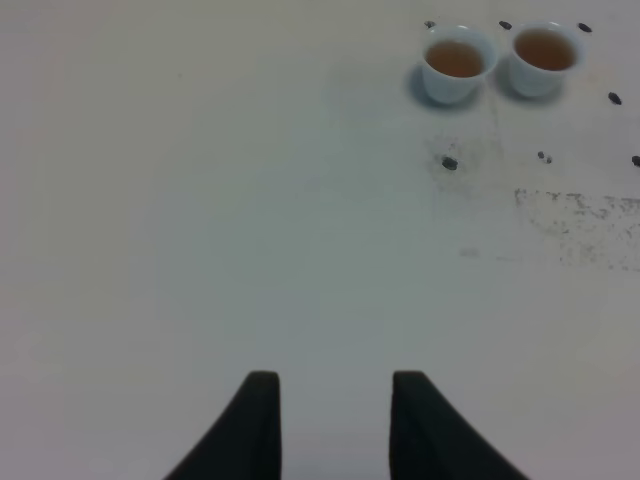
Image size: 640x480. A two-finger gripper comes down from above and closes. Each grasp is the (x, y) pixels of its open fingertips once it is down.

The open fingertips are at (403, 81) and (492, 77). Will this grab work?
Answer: Yes

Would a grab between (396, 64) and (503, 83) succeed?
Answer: Yes

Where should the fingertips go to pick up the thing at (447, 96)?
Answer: [[400, 64], [499, 95]]

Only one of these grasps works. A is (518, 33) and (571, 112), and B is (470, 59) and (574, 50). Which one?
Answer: A

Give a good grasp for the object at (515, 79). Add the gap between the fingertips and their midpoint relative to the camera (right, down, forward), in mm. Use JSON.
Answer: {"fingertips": [[487, 53], [583, 92]], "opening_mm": 80, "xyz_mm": [163, -134, 479]}

